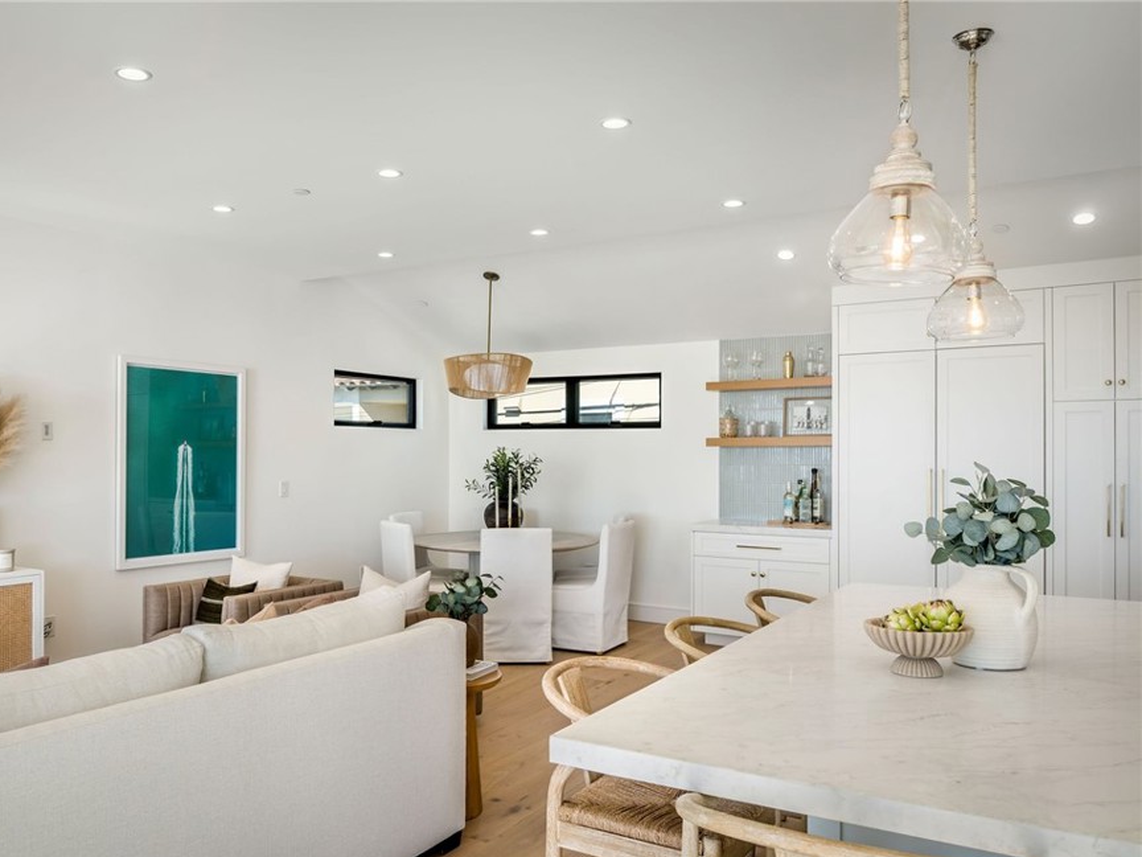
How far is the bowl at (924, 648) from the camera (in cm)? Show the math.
Endpoints: (863, 627), (971, 639)
Physical span: about 26.2 cm
Apparent span = sqrt((971 - 863)^2 + (639 - 627)^2) = 109 px
Focal length: about 900 px
Distance from the camera = focal length * physical span / apparent span = 900 * 26.2 / 109 = 216.3 cm
